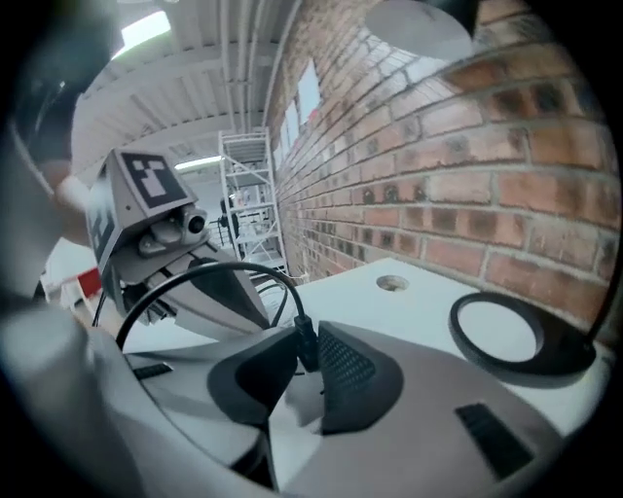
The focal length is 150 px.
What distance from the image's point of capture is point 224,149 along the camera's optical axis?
1518mm

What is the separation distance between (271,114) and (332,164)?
1.648m

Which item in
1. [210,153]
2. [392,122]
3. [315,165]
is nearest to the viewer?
[392,122]

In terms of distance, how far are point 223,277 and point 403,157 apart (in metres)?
0.373

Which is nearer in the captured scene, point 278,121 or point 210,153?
point 278,121

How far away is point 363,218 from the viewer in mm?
412

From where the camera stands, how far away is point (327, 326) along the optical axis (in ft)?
0.322

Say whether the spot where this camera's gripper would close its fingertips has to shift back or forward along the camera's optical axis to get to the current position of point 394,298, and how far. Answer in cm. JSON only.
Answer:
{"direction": "forward", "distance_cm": 9.2}

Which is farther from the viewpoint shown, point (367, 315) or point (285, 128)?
point (285, 128)

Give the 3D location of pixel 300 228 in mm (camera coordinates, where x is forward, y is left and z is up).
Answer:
(1059, 70, 148)

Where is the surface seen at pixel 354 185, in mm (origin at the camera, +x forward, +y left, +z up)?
(417, -137, 193)

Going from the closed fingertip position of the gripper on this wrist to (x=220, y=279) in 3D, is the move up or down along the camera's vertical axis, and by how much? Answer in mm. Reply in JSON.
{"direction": "up", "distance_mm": 22}

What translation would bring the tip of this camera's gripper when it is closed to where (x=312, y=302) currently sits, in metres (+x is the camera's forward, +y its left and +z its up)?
(0.115, -0.012, -0.033)

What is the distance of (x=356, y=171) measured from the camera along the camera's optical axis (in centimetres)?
39.1

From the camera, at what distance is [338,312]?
193 mm

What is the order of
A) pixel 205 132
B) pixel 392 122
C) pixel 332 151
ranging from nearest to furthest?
pixel 392 122 → pixel 332 151 → pixel 205 132

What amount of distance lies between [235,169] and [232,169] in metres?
0.043

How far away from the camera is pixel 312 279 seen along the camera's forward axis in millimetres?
1004

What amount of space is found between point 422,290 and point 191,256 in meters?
0.308

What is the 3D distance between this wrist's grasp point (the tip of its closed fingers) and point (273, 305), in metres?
0.123

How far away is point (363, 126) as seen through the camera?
1.029ft

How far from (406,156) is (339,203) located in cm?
29.6

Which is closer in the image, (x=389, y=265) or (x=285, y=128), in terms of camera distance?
(x=389, y=265)

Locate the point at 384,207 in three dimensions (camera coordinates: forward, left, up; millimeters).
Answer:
(329, -184, 100)

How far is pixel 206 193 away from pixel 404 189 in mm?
4903

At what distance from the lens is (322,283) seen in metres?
0.277

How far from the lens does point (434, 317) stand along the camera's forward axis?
14.0cm
